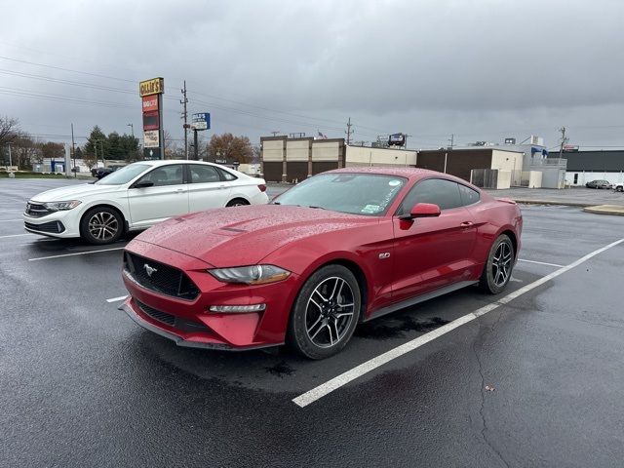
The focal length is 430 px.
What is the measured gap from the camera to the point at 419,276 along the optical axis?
4.20 meters

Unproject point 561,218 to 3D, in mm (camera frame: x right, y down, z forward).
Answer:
(9055, -549, 15641)

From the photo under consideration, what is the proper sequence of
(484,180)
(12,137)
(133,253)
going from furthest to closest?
(12,137) → (484,180) → (133,253)

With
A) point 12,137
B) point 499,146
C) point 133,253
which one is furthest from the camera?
point 499,146

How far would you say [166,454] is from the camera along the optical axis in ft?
7.62

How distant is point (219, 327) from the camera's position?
2.93m

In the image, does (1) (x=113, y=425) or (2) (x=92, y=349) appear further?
(2) (x=92, y=349)

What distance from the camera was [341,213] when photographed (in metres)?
4.02

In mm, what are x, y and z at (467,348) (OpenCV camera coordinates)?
(1370, 1009, 3791)

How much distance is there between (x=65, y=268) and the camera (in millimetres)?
6141

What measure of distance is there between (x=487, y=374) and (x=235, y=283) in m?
2.05

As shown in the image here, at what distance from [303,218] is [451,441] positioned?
202 cm

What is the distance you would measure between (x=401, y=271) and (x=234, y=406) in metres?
1.93

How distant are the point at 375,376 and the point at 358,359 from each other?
29cm

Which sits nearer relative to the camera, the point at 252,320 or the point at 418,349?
the point at 252,320

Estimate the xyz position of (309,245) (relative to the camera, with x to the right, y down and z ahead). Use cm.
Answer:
(-2, 8, 324)

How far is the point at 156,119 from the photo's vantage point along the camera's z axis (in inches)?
1075

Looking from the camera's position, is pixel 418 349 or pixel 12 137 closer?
pixel 418 349

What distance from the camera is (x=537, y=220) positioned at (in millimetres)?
14719

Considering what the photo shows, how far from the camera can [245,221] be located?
12.1ft

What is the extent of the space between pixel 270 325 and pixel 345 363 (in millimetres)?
772

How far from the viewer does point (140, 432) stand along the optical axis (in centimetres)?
250

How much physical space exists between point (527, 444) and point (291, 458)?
1377 mm
